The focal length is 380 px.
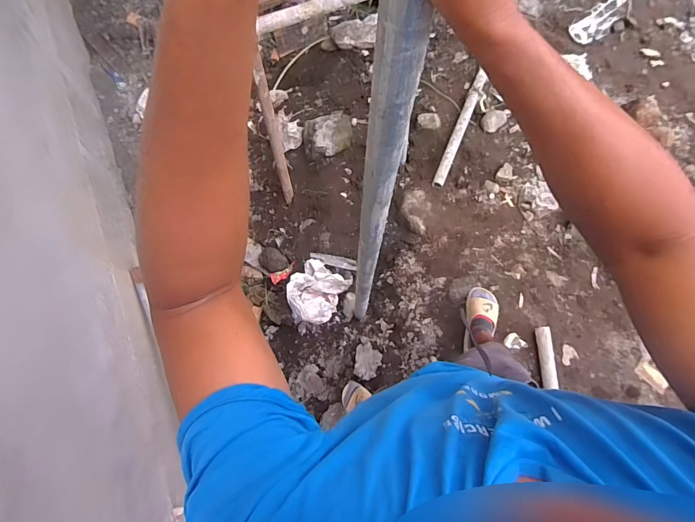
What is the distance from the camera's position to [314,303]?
5.152 feet

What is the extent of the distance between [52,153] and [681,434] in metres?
1.741

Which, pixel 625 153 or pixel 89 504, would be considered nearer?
pixel 625 153

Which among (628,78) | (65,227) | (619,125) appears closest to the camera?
(619,125)

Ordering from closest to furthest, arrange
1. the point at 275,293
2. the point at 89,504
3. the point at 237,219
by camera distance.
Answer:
the point at 237,219
the point at 89,504
the point at 275,293

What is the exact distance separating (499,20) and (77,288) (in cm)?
129.8

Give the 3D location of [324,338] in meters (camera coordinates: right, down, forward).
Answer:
(-0.102, 0.329, 1.604)

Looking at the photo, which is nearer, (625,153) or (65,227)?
(625,153)

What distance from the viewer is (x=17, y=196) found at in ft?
3.503

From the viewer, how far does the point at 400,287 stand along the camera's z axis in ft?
5.228

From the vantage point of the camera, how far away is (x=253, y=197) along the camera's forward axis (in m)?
1.964

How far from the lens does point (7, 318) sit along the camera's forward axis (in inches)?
32.33

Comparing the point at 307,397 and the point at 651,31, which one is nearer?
the point at 307,397

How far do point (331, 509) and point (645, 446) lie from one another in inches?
7.76

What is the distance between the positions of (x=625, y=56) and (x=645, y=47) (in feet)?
0.435

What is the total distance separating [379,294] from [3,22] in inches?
69.25

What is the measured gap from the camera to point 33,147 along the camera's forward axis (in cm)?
123.8

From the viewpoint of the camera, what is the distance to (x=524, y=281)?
5.030 ft

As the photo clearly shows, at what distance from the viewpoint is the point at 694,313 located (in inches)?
11.26

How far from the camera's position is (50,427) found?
2.589 ft

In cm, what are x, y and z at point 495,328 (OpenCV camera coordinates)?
(53.2, 24.6, 140.2)

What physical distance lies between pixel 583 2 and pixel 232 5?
2.779 meters

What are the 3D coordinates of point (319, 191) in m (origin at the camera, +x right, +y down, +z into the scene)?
(-0.140, -0.332, 1.837)
